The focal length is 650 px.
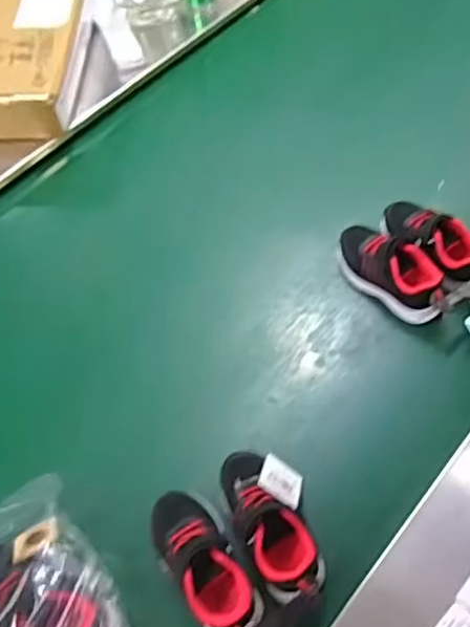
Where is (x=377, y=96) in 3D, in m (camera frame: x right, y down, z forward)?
(0.262, -0.384, 1.182)

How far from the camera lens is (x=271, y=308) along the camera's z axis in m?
0.877

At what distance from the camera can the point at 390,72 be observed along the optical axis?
1.183 meters

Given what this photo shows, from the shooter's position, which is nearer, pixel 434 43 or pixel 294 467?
pixel 294 467

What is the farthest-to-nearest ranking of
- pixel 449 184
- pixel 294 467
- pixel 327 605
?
pixel 449 184 → pixel 294 467 → pixel 327 605

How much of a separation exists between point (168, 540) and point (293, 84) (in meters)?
0.852

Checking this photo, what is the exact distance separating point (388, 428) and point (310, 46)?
2.519 ft

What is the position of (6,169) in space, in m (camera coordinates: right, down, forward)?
(-0.322, -0.203, 1.030)

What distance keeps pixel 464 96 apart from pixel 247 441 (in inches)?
29.39

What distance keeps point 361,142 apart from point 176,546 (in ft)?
2.633

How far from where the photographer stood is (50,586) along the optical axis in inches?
25.08

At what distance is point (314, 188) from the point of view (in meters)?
1.187

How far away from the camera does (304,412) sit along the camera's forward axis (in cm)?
78.8

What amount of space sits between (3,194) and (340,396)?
593 mm

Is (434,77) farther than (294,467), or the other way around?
(434,77)

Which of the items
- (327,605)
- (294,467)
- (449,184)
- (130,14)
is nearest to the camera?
(327,605)

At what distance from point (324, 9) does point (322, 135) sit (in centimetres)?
23.4

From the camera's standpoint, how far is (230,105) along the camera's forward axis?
3.916 ft

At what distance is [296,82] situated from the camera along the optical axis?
1.204m

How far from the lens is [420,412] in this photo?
752mm

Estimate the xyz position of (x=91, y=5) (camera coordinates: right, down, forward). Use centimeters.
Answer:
(-22.7, -50.7, 119.0)

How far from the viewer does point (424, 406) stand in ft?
2.478

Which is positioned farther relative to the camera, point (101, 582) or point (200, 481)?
point (200, 481)
